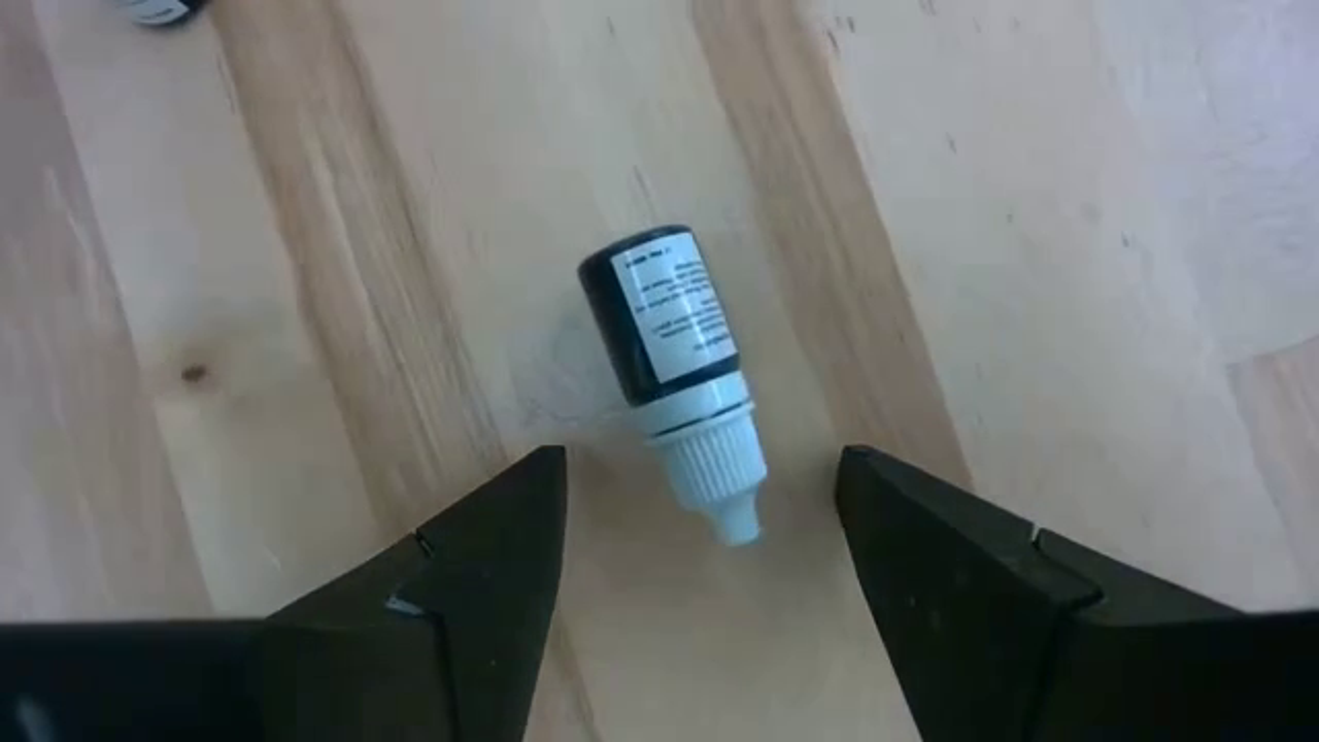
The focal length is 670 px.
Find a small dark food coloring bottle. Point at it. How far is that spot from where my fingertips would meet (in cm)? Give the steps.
Where the fingertips would meet: at (721, 483), depth: about 10.9 cm
Small dark food coloring bottle: at (652, 297), depth: about 9.6 cm
Forward = object depth - fingertip depth = 9.6 - 10.9 = -1.3 cm
Right of the fingertips: about -1.1 cm
Down from the fingertips: about -2.9 cm
Distance = sqrt(forward^2 + right^2 + down^2) = sqrt((-1.3)^2 + (-1.1)^2 + (-2.9)^2) = 3.4 cm
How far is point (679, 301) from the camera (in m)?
0.10
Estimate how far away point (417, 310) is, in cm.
11.7
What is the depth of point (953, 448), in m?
0.11
